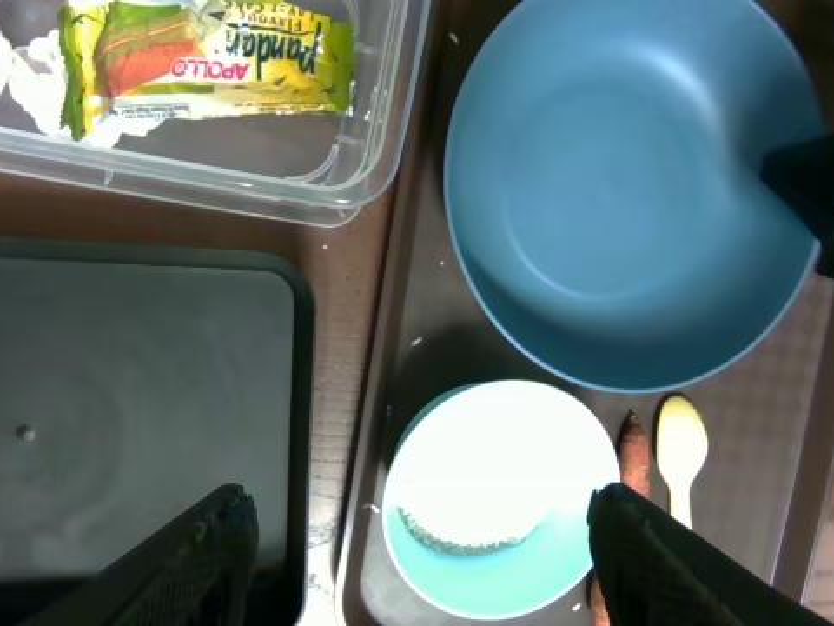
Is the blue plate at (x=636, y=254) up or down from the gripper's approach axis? Move the gripper down.
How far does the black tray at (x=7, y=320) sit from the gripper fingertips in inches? My estimate: 10.0 inches.
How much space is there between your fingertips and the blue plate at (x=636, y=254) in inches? 10.4 inches in a straight line.
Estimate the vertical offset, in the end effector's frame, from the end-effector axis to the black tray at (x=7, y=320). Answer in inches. Move 1.8 inches down.
